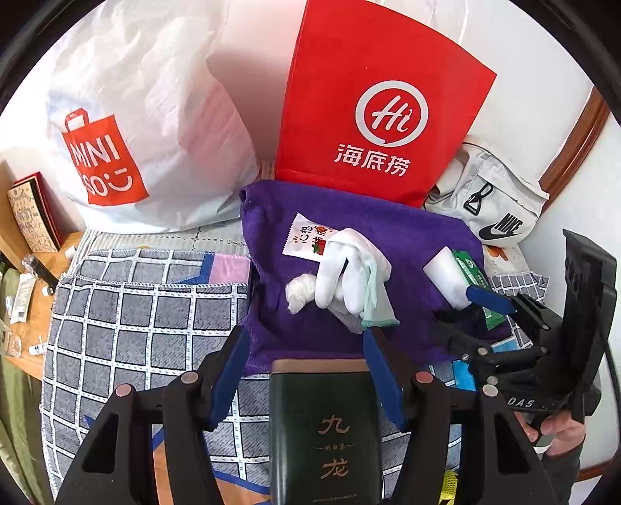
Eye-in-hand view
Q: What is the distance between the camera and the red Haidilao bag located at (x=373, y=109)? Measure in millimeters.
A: 200 millimeters
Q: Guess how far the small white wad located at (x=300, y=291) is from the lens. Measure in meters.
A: 0.226 meters
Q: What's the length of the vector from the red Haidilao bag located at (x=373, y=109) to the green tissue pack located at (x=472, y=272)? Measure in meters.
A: 0.255 meters
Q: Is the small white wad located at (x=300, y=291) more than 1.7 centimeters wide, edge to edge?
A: Yes
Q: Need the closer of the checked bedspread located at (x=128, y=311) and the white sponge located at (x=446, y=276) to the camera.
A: The checked bedspread
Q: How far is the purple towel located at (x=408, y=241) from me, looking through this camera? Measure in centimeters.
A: 32.0 centimeters
